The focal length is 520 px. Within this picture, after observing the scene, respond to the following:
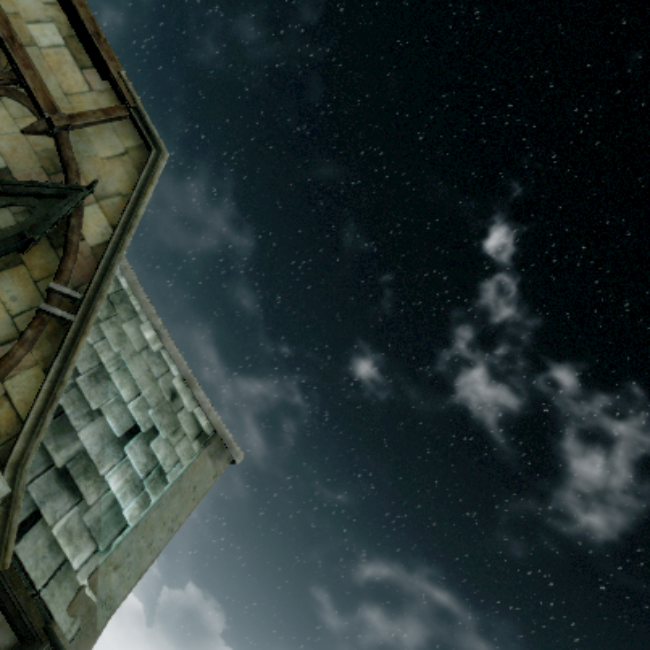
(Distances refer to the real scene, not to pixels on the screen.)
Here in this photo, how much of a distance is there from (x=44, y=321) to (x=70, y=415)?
1858mm

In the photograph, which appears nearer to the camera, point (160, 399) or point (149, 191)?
point (149, 191)

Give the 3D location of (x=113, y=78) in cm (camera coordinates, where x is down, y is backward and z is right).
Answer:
(-500, -957, -444)

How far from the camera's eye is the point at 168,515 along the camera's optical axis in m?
9.65

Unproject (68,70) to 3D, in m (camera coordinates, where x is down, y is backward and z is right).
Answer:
(-4.96, -9.06, -5.15)

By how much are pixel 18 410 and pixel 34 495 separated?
1.33 metres

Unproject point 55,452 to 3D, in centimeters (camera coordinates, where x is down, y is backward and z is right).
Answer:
(206, -802, -453)

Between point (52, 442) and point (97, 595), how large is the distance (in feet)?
7.95

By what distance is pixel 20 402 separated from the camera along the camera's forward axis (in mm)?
7215

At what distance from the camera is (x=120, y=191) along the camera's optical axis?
9262 mm

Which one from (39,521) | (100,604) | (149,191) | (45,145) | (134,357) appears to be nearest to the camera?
(39,521)

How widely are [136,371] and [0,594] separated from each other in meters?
4.49

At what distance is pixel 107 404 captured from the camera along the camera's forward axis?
30.6 feet

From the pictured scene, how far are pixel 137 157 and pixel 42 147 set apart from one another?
6.13ft

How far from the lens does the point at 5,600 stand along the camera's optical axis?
676 centimetres

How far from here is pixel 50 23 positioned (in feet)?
29.6

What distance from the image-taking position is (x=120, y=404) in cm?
961

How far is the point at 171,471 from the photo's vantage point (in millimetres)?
10186

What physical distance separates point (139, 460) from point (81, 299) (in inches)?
130

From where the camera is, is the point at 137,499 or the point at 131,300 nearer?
the point at 137,499

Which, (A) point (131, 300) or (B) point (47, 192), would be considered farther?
(A) point (131, 300)

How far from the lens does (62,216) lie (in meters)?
8.31

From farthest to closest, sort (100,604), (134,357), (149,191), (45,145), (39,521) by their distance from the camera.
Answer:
(134,357)
(149,191)
(45,145)
(100,604)
(39,521)
